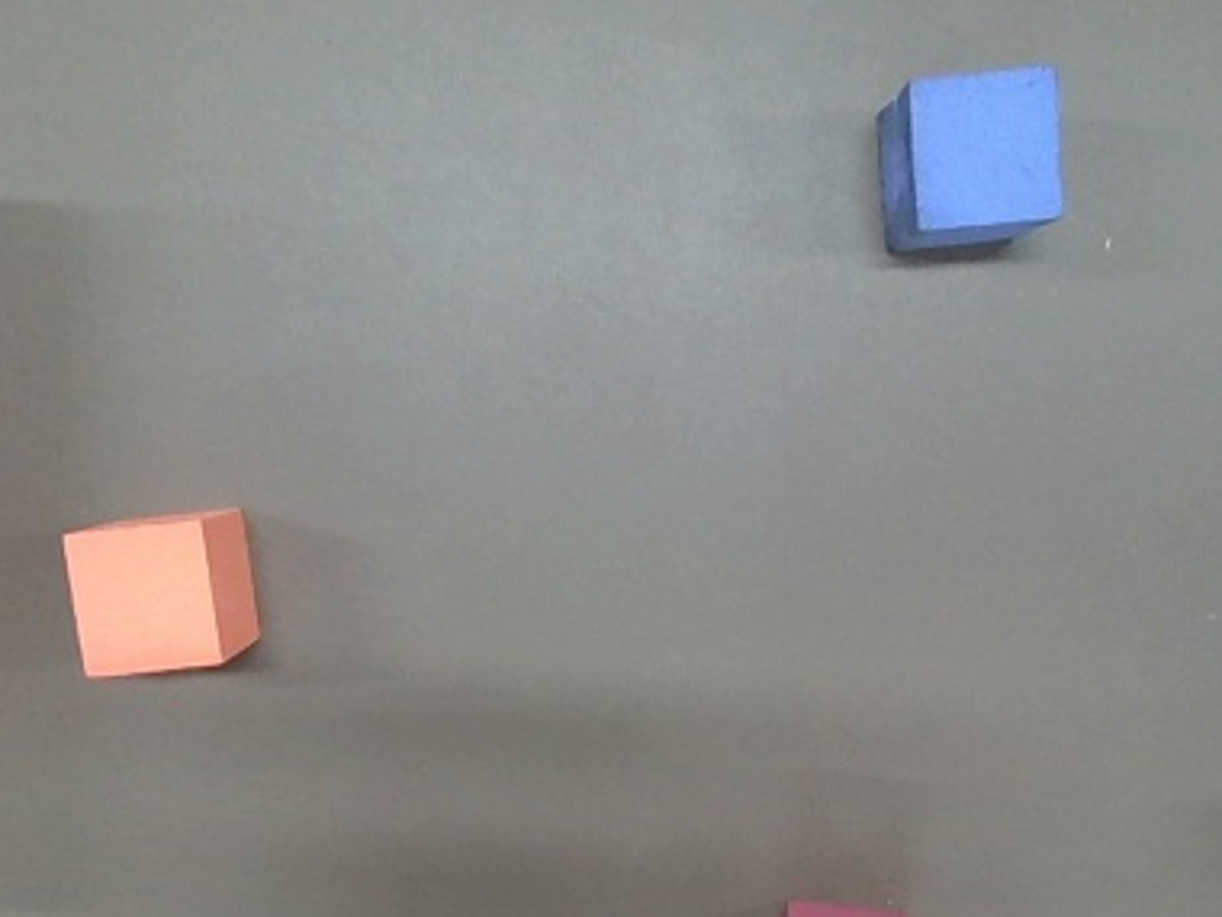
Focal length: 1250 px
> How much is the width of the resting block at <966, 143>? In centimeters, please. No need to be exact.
7 centimeters
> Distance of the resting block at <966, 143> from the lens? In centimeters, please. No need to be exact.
49 centimeters
